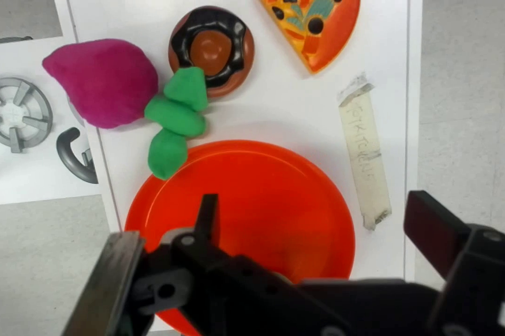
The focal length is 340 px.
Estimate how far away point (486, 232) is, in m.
0.118
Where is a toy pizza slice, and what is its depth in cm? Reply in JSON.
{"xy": [315, 22], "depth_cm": 23.4}
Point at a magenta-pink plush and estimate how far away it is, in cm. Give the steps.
Pixel: (104, 71)
Endpoints: (73, 103), (142, 51)
Size in pixels = √((142 − 73)² + (103 − 51)²) = 86 px
True size ≈ 5.8 cm
Distance from the camera = focal length × true size / size in pixels = 340 × 5.8 / 86 = 22.9 cm
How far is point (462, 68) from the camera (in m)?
1.050
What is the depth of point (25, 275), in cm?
130.0
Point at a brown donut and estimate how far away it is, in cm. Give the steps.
Pixel: (212, 42)
Endpoints: (177, 24), (248, 74)
Size in pixels = √((248 − 177)² + (74 − 24)²) = 87 px
True size ≈ 5.7 cm
Distance from the camera = focal length × true size / size in pixels = 340 × 5.7 / 87 = 22.3 cm
